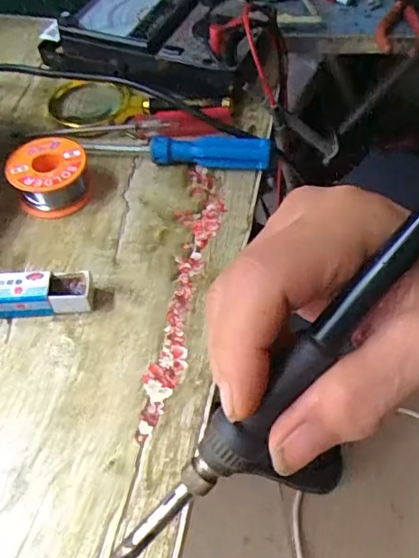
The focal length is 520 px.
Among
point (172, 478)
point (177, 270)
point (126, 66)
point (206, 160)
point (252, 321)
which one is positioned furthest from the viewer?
point (126, 66)

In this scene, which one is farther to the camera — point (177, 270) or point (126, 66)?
point (126, 66)

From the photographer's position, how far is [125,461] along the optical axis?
27.6 centimetres

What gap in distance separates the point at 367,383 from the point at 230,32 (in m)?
0.328

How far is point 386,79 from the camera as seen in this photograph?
67.6 cm

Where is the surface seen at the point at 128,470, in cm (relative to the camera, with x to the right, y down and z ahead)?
(-4.2, 9.9, 27.3)

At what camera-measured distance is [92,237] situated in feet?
1.199

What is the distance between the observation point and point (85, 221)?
375 millimetres

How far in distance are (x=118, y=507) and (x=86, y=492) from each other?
0.73 inches

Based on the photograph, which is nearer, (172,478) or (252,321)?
(252,321)

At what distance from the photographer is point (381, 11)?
0.568 meters

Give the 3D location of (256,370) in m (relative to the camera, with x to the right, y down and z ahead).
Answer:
(0.015, 0.029, 0.168)

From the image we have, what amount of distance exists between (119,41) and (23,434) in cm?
31.9

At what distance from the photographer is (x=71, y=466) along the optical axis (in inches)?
10.82

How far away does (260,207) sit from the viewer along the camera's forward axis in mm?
720

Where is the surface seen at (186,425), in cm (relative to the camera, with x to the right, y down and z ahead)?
(-1.3, 7.9, 28.5)

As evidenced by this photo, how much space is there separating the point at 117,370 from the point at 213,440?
133 mm

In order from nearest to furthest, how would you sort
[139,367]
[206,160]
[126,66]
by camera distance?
1. [139,367]
2. [206,160]
3. [126,66]

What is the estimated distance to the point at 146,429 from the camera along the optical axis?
0.934ft

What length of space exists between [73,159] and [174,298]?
12.9 centimetres

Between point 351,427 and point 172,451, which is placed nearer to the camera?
point 351,427

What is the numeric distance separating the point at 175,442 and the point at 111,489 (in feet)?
0.128

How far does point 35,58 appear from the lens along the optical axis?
0.503 m
